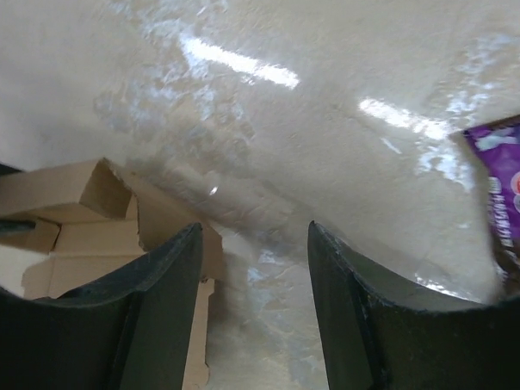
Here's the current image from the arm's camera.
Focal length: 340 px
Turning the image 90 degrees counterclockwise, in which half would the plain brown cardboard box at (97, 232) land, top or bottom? Bottom
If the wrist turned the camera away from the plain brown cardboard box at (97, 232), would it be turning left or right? Right
